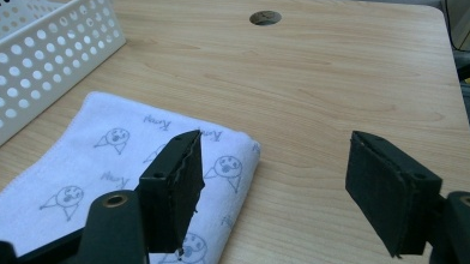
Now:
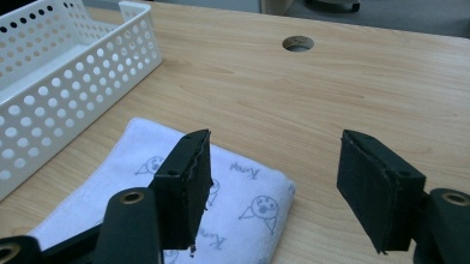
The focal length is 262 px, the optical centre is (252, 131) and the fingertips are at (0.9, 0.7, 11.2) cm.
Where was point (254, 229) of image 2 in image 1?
[217, 188]
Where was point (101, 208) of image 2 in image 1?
[57, 182]
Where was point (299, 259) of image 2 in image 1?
[266, 218]
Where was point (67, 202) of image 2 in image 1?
[19, 179]
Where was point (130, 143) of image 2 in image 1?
[88, 117]
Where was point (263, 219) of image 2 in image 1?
[226, 177]
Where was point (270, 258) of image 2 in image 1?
[235, 217]
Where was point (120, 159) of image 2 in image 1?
[78, 133]
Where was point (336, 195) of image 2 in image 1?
[304, 155]
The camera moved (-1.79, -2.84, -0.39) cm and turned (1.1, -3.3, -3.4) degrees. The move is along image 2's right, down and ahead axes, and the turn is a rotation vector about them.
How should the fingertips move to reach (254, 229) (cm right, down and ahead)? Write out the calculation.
Same point in image 1: (217, 188)
Lens distortion: small
Without the rotation = (217, 188) rotated by (-1.1, 3.3, 3.4) degrees = (229, 191)
Parallax in y = 191 − 229 = -38 px
Pixels from centre = 191 − 131 = 60 px
Depth = (focal length × move down − pixels from centre × move ahead) ÷ parallax = (262 × (-2.84) − 60 × (-0.39)) ÷ (-38) = (-744.08 − (-23.4)) ÷ (-38) = -720.68 ÷ (-38) = 19.0 cm
Right of the camera = (x − centre x) × depth ÷ focal length = (254 − 252) × 19.0 ÷ 262 = 0.1 cm
Down from the camera = (y − centre y) × depth ÷ focal length = (229 − 131) × 19.0 ÷ 262 = 7.1 cm
Offset = (right, down, depth) − fingertips = (0.1, 7.1, 19.0) − (0.9, 0.7, 11.2) = (-0.8, 6.4, 7.8) cm
Between the fingers? no
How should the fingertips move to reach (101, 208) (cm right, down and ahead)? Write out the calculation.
Same point in image 1: (57, 182)
Lens distortion: small
Without the rotation = (57, 182) rotated by (-1.1, 3.3, 3.4) degrees = (76, 174)
Parallax in y = 174 − 208 = -34 px
Pixels from centre = 174 − 131 = 43 px
Depth = (focal length × move down − pixels from centre × move ahead) ÷ parallax = (262 × (-2.84) − 43 × (-0.39)) ÷ (-34) = (-744.08 − (-16.77)) ÷ (-34) = -727.31 ÷ (-34) = 21.4 cm
Right of the camera ≈ -12.5 cm
Down from the camera ≈ 6.3 cm
Offset = (right, down, depth) − fingertips = (-12.5, 6.3, 21.4) − (0.9, 0.7, 11.2) = (-13.4, 5.6, 10.2) cm
Between the fingers? no
